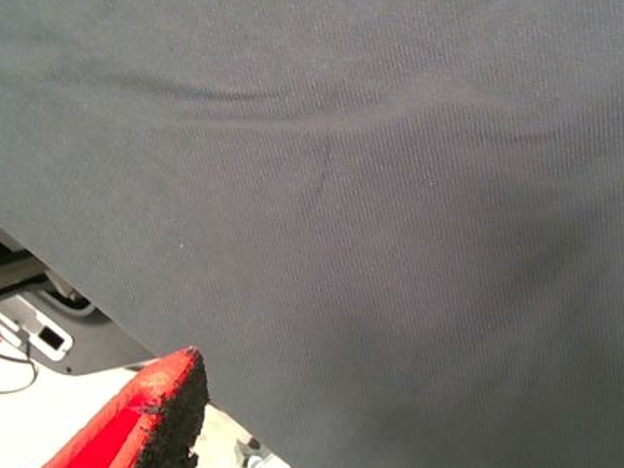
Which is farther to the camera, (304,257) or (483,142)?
(304,257)

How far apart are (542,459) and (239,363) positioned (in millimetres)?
105

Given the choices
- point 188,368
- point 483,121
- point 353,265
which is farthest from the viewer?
point 353,265

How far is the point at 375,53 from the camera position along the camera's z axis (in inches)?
6.04

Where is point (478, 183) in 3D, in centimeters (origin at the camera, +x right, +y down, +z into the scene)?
(4.7, -1.4, 15.7)

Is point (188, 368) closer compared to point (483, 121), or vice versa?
point (188, 368)

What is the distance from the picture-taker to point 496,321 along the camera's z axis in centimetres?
16.8

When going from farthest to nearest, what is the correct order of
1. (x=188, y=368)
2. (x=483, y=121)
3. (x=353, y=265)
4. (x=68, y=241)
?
(x=68, y=241) > (x=353, y=265) > (x=483, y=121) > (x=188, y=368)

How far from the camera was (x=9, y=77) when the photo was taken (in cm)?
18.3

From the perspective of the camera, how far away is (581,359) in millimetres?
165

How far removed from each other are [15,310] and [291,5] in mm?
964

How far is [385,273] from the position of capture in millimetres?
172

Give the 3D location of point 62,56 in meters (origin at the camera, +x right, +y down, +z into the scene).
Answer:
(-0.073, -0.052, 0.176)

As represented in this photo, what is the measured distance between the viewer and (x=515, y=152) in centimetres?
15.2

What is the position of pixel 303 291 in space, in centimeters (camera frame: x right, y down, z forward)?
(-0.2, 1.8, 18.1)

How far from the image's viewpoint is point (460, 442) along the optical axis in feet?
0.602

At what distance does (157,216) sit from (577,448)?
153mm

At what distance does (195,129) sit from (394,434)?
117 millimetres

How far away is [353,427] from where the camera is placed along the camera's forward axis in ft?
0.629

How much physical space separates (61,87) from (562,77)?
14.6 centimetres

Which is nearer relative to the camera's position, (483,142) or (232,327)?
(483,142)

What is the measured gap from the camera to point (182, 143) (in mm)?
176

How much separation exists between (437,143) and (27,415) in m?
1.805
